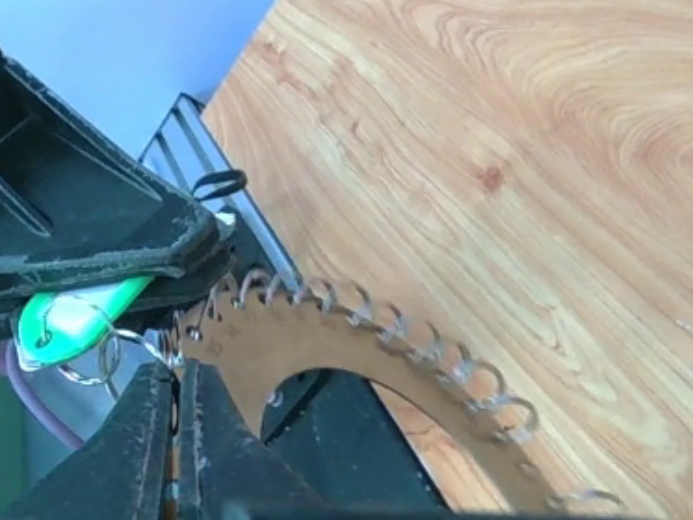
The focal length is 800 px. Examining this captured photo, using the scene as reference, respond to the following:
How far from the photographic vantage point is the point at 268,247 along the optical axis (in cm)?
53.8

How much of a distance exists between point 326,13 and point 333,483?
35.7cm

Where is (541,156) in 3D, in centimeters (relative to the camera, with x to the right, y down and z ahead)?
(8.8, -4.8, 40.0)

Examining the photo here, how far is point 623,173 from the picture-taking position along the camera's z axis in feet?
1.192

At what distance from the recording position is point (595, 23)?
1.341 feet

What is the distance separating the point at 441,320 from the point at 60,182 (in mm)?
258

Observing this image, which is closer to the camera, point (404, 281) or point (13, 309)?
point (13, 309)

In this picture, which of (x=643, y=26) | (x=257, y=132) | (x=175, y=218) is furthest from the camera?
(x=257, y=132)

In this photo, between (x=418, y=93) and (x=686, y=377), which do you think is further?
(x=418, y=93)

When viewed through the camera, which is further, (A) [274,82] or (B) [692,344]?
(A) [274,82]

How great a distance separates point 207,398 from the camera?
0.114m

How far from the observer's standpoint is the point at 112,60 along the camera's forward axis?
0.701m

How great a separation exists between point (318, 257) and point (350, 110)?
10.4cm

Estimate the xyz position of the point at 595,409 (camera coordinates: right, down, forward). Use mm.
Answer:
(92, 58, 329)

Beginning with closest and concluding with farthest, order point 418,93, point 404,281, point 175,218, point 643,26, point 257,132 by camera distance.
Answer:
point 175,218
point 643,26
point 404,281
point 418,93
point 257,132

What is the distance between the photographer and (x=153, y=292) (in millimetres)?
161

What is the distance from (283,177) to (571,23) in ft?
0.711

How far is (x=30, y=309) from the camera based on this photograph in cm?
16.4

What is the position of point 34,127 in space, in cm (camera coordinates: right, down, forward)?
(-7.8, -3.4, 19.0)

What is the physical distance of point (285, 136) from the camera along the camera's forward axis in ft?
1.909

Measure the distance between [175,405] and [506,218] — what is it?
1.010ft

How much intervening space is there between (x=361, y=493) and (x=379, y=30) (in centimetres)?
30.4

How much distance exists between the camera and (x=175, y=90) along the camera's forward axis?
743 millimetres
